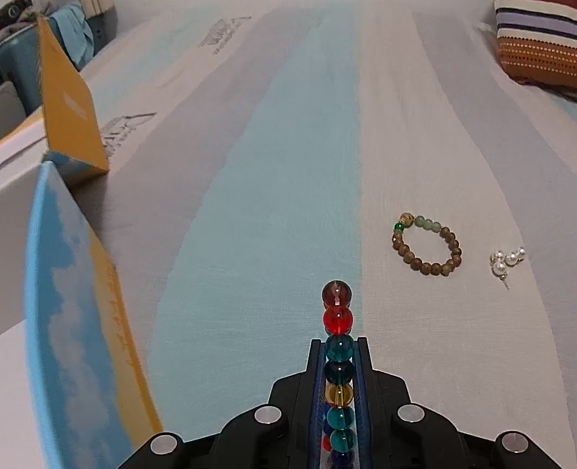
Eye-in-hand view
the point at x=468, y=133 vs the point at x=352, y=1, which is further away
point at x=352, y=1

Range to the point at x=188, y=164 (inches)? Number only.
14.6

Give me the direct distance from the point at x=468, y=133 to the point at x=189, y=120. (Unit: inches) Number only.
15.6

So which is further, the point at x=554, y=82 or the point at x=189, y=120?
point at x=554, y=82

